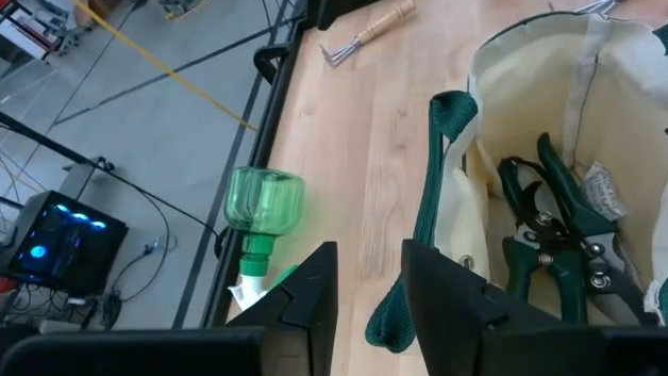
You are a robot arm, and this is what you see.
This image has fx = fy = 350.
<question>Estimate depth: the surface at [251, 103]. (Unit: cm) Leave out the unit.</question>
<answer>230</answer>
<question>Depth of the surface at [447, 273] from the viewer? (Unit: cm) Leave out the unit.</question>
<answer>8</answer>
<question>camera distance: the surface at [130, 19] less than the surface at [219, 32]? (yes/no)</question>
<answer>no</answer>
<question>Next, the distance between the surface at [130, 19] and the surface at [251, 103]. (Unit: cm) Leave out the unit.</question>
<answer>407</answer>
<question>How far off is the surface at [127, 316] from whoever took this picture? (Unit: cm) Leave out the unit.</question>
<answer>181</answer>
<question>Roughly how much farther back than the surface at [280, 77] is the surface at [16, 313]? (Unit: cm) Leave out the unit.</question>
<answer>130</answer>
